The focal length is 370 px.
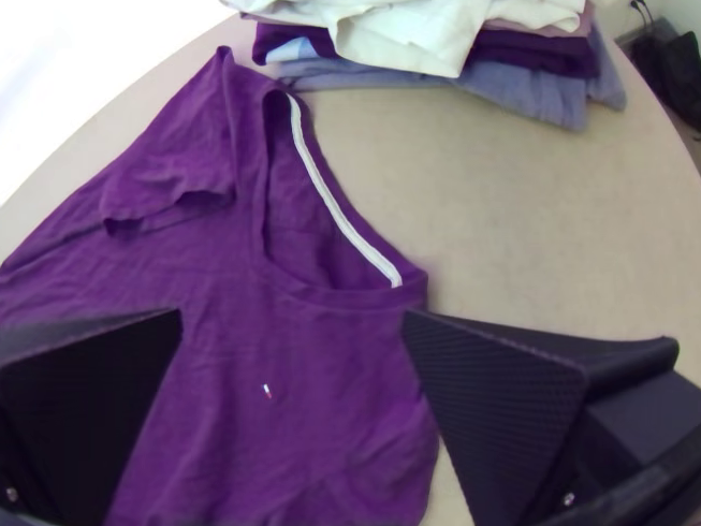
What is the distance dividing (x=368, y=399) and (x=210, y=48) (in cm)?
41.1

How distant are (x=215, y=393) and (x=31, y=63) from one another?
53.1cm

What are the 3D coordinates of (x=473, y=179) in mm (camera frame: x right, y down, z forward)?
(100, -64, 279)

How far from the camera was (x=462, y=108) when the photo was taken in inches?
11.32

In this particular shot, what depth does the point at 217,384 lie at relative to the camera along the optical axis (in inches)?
11.78

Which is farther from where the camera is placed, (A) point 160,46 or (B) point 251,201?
(A) point 160,46

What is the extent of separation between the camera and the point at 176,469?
0.289 m

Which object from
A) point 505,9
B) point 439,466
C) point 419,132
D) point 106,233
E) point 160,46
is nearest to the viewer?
point 505,9

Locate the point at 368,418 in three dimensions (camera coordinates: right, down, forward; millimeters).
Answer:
(17, 118, 265)

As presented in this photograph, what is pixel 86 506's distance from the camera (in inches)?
2.01

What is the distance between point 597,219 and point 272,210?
10.83 inches

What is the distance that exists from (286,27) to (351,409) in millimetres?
331

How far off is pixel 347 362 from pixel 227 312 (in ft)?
0.373

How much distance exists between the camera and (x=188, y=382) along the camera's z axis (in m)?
0.306

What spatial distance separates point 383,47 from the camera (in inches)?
10.02

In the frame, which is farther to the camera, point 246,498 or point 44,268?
point 44,268

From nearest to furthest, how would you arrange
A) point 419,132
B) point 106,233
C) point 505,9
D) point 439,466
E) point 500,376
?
point 500,376 < point 505,9 < point 439,466 < point 419,132 < point 106,233

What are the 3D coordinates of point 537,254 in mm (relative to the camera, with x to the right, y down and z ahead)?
(146, -3, 261)

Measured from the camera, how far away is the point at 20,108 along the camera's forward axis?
1.244 feet

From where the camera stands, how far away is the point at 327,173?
305 mm

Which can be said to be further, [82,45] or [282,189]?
[82,45]

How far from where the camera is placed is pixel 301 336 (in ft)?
0.947

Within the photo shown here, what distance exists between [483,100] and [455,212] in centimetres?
10.5
